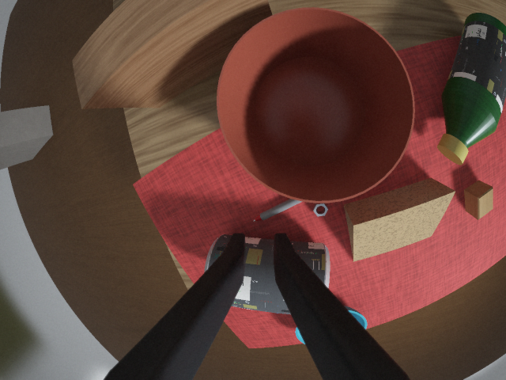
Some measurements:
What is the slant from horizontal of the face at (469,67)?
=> Approx. 62 degrees.
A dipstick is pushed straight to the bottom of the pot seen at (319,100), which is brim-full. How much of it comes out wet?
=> Approx. 8.3 cm.
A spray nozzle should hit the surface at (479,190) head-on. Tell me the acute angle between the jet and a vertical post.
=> Approx. 89 degrees.
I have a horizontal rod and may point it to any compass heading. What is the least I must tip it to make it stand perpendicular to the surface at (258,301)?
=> Approx. 90 degrees.
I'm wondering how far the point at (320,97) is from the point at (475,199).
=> Approx. 20.6 cm.
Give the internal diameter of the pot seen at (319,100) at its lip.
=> Approx. 10.7 cm.
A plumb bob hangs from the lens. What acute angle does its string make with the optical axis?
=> Approx. 22 degrees.
